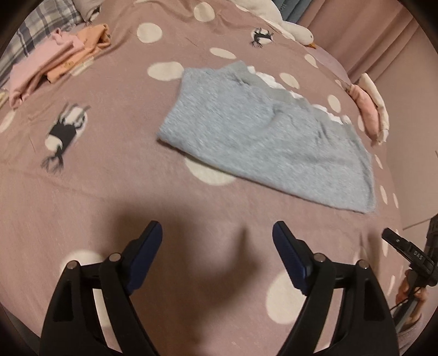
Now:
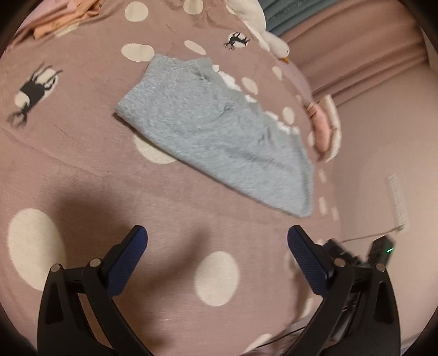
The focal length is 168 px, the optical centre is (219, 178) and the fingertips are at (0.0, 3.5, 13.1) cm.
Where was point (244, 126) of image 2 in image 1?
[299, 127]
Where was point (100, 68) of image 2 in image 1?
[130, 96]
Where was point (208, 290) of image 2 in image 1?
[278, 309]
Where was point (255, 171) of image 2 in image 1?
[318, 173]
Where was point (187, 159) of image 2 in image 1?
[248, 175]
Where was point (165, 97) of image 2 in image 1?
[209, 111]
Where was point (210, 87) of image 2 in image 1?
[253, 91]
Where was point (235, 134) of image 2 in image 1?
[291, 137]
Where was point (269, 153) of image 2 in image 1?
[329, 150]
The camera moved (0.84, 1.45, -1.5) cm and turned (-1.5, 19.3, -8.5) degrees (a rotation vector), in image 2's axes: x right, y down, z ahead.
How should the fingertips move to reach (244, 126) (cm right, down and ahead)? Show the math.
Match in image 1: (299, 127)
Lens distortion: too large to triangulate
Depth ≈ 26.6 cm
Right of the camera ≈ 4.2 cm
Down from the camera ≈ -8.6 cm
From the fingertips = (right, down, depth) − fingertips = (4.2, -8.6, 26.6) − (0.0, 3.5, 13.1) = (4.2, -12.1, 13.5) cm
Between the fingers? no
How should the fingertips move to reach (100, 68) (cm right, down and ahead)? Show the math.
Match in image 1: (130, 96)
Lens distortion: too large to triangulate
Depth ≈ 14.9 cm
Right of the camera ≈ -16.6 cm
Down from the camera ≈ -15.3 cm
From the fingertips = (right, down, depth) − fingertips = (-16.6, -15.3, 14.9) − (0.0, 3.5, 13.1) = (-16.6, -18.8, 1.8) cm
Between the fingers? no
